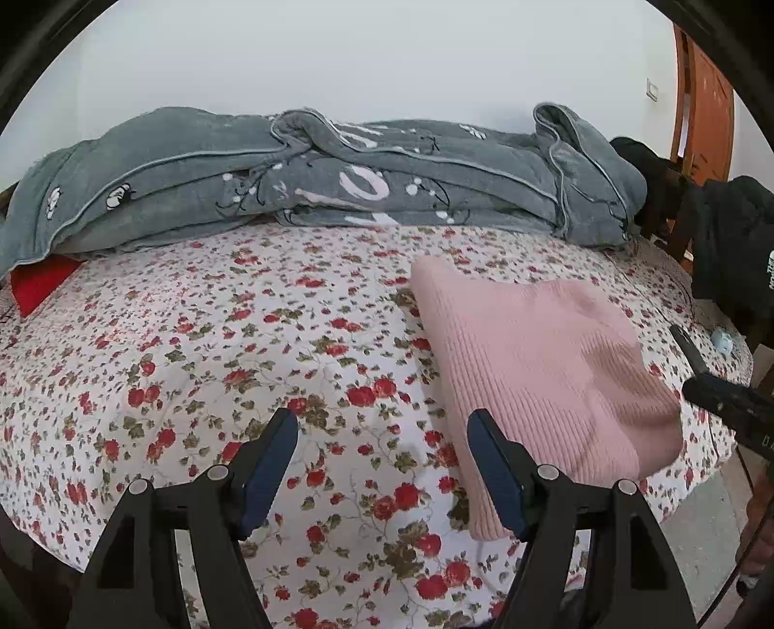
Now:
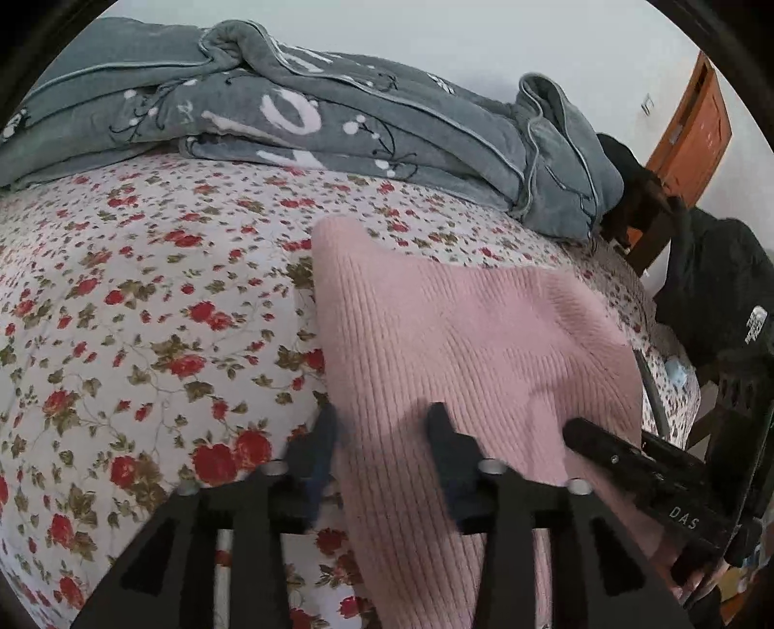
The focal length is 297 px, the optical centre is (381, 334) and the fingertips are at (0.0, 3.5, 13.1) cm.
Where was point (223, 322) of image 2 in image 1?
[356, 328]
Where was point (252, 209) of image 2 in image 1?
[354, 261]
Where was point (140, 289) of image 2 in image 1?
[289, 313]
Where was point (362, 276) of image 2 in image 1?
[444, 296]
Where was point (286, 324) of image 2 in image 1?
[397, 327]
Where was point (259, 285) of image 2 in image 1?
[373, 307]
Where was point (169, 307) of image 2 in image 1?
[315, 321]
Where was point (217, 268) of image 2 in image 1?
[342, 299]
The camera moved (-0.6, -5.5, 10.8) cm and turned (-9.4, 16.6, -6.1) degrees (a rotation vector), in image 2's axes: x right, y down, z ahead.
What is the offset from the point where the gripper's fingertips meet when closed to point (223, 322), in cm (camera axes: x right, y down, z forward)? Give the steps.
Match in image 1: (356, 328)
Lens distortion: significant, but it mostly cancels in the depth
With the camera's turn undone = (356, 328) rotated by (9.4, -16.6, 6.1) degrees = (267, 268)
Parallax in y = 268 - 322 = -54 px
Pixels from centre = 268 - 334 = -66 px
Depth = (focal length * move down - pixels from centre * move ahead) / parallax = (297 * (-5.5) - (-66) * 10.8) / (-54) = (-1633.5 - (-712.8)) / (-54) = -920.7 / (-54) = 17.1 cm
Right of the camera ~ -10.1 cm
Down from the camera ~ -0.8 cm
Offset = (right, down, depth) - fingertips = (-10.1, -0.8, 17.1) - (0.0, 3.5, 13.1) = (-10.1, -4.3, 4.0) cm
Would the fingertips close on that exact spot? no
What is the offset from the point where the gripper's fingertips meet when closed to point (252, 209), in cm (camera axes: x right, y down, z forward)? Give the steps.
Match in image 1: (354, 261)
Lens distortion: too large to triangulate
Estimated depth ~ 27.5 cm
Right of the camera ~ -13.7 cm
Down from the camera ~ -13.3 cm
Offset = (right, down, depth) - fingertips = (-13.7, -13.3, 27.5) - (0.0, 3.5, 13.1) = (-13.7, -16.8, 14.4) cm
Would the fingertips close on that exact spot? no
